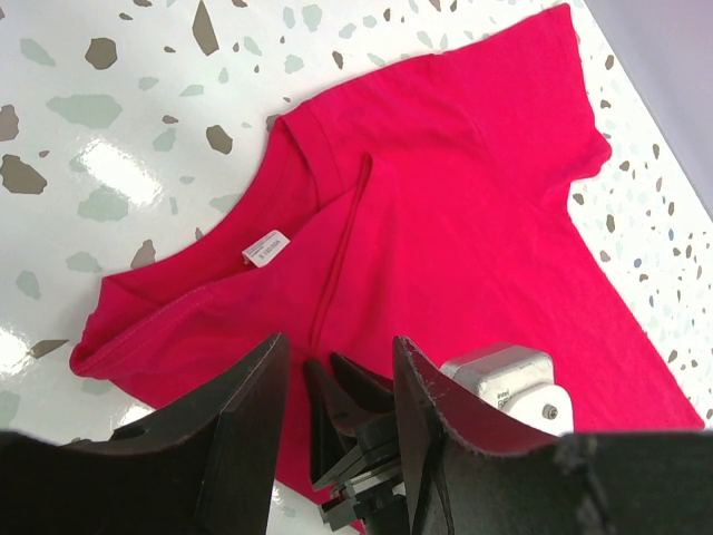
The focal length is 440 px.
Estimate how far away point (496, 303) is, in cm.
39.5
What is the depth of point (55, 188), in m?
0.234
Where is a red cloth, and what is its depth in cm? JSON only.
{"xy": [414, 184], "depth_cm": 34.5}
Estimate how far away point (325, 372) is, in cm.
28.0
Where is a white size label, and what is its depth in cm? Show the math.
Location: (261, 253)
Endpoints: (247, 262), (285, 236)
Apparent span = √((285 − 247)² + (262 − 236)²) = 46 px
Physical span ≈ 2.7 cm
Distance = focal length × physical span ÷ apparent span = 440 × 2.7 ÷ 46 = 25.8 cm
